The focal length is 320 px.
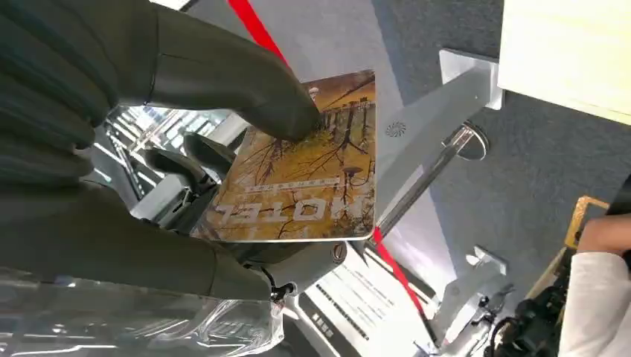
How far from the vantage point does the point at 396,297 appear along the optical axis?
23.349ft

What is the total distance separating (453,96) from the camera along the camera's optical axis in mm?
1416

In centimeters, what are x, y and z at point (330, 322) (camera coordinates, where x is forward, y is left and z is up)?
(735.1, -33.6, -323.5)

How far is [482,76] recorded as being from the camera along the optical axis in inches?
57.19

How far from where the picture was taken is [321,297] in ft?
25.316

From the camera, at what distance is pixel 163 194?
3741 mm

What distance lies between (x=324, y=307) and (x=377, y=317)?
1275 mm

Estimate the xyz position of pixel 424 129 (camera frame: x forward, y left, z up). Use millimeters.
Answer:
(1375, -467, 220)

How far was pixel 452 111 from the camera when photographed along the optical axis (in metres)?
1.424

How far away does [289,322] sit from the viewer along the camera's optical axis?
292.81 inches

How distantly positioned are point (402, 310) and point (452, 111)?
646.1cm

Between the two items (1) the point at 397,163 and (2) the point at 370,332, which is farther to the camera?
(2) the point at 370,332

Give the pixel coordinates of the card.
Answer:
(305, 174)

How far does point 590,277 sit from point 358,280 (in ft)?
23.966

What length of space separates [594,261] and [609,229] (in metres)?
0.072

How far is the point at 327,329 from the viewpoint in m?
7.281
